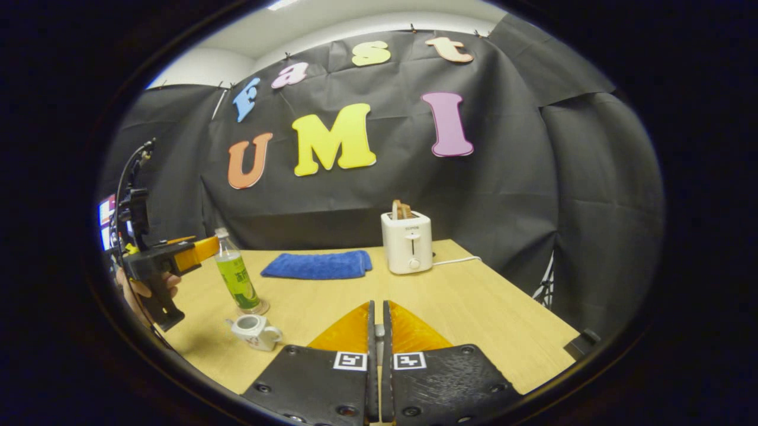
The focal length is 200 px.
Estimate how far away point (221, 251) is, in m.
0.275
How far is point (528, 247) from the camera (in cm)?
57.2
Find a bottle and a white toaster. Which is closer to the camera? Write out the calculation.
Bottle: at (230, 262), depth ≈ 27.9 cm
White toaster: at (406, 232), depth ≈ 46.5 cm
Compare the depths: 27.9 < 46.5
Answer: bottle
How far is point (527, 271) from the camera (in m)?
0.599
